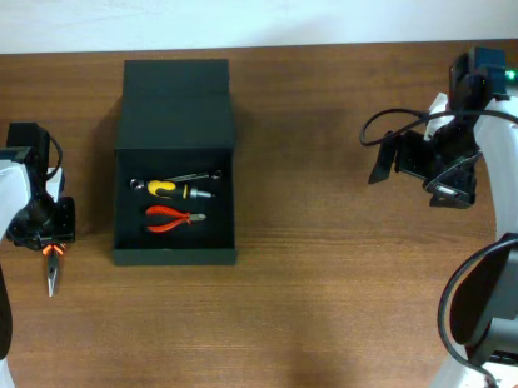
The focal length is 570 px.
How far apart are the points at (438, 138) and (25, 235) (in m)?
0.59
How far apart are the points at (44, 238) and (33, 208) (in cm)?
9.1
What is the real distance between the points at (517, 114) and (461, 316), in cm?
21.1
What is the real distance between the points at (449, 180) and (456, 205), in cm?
4.8
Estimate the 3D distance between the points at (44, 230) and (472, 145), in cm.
58.5
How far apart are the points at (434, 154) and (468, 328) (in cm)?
28.4
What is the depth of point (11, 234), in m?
0.86
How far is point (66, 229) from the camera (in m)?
0.86
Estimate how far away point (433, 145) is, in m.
0.74
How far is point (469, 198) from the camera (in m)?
0.78
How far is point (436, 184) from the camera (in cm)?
76.4
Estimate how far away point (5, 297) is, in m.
0.55
